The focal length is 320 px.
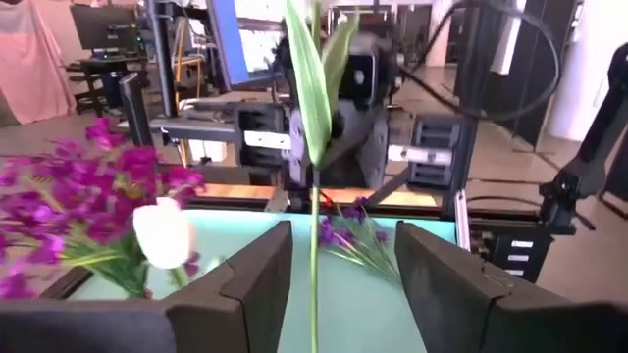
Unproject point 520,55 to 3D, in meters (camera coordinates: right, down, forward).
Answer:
(2.405, -1.468, 3.713)

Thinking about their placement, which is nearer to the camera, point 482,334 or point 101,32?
point 482,334

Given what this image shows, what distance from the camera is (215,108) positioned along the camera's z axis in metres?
1.19

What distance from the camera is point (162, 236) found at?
0.663 ft

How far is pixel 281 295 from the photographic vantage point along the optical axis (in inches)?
3.45

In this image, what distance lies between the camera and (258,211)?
80.2 centimetres

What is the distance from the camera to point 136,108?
7.270 feet

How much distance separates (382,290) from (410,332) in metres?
0.10

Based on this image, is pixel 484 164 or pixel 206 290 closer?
pixel 206 290

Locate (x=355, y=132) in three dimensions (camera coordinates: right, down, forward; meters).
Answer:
(0.028, -0.033, 0.226)

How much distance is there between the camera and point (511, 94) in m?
3.91

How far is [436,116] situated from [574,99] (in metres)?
4.43

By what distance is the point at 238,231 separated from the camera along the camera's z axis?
74.0 cm

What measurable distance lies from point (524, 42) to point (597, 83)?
0.86 meters

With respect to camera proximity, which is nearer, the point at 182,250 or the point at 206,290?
the point at 206,290

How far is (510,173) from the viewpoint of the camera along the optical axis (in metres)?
3.13
